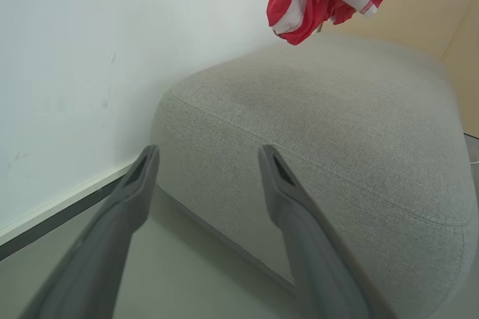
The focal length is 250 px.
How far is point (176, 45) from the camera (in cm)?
61.8
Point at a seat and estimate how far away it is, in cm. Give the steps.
Pixel: (340, 128)
Opposite edges: (155, 111), (477, 204)
Apparent span = √((477 - 155)² + (204 - 111)²) = 335 px
Physical span ≈ 51.4 cm
Distance = focal length · physical span / apparent span = 250 · 51.4 / 335 = 38.4 cm
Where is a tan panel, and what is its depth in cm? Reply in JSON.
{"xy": [469, 51], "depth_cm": 108.6}
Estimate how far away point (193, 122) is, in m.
0.43
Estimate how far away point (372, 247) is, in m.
0.31
